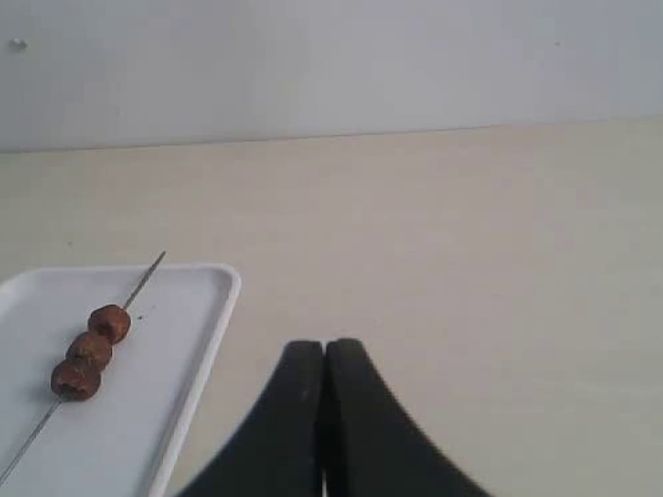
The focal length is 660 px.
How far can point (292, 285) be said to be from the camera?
0.469 meters

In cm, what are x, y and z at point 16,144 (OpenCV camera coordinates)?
(-35.0, -11.5, 72.4)

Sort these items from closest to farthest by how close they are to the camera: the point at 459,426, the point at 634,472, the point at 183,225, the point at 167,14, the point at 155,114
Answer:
the point at 634,472, the point at 459,426, the point at 183,225, the point at 167,14, the point at 155,114

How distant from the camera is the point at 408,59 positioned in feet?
2.023

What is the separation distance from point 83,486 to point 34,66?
0.477 meters

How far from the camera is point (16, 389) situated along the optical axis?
1.345ft

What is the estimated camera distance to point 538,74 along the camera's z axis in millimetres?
614

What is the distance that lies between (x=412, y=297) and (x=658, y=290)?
0.153 m

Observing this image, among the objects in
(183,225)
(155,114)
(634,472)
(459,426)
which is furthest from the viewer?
(155,114)

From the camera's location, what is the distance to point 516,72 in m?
0.615

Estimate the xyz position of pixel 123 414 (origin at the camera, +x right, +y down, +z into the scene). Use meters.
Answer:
(-0.119, 0.095, 0.383)

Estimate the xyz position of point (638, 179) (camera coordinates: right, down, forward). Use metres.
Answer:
(0.250, -0.057, 0.545)

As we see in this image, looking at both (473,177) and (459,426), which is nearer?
(459,426)

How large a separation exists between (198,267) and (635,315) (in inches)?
11.59

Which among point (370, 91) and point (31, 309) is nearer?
point (31, 309)

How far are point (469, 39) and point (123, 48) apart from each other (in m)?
0.335

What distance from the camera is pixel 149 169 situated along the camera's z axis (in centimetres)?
65.8

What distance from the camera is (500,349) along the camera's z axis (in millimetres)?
397

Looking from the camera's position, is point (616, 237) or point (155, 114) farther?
point (155, 114)

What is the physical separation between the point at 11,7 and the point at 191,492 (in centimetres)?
67.6

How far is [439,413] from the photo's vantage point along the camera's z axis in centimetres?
36.1

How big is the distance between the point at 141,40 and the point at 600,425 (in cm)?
52.1

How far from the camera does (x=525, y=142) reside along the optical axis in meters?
0.623
